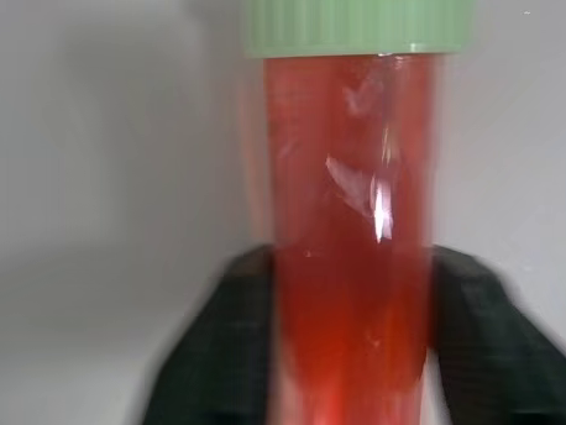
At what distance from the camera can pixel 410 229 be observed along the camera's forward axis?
0.083 metres

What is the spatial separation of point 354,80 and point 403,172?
0.055 feet

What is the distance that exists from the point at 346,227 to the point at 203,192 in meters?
0.032

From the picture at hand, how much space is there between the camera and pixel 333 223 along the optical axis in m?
0.081

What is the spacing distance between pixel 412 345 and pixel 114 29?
0.082 meters

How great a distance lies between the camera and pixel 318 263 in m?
0.084

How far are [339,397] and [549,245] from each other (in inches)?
2.11

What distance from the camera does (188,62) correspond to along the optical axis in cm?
9.4

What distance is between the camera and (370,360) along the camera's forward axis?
0.289 feet

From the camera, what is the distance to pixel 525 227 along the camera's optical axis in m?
0.097

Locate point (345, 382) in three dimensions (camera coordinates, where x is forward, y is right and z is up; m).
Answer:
(0.090, 0.012, -0.032)

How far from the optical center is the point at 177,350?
71mm

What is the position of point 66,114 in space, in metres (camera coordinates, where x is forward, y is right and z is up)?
(0.101, -0.044, 0.020)

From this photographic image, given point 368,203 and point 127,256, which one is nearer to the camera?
point 368,203

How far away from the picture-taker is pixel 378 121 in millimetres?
77

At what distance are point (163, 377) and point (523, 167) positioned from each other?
0.075 metres

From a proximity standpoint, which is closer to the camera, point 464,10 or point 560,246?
point 464,10

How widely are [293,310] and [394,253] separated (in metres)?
0.021

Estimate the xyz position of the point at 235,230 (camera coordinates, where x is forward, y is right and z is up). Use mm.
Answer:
(98, -9, -4)

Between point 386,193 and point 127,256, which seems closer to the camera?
point 386,193

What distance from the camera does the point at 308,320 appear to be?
8.8 centimetres
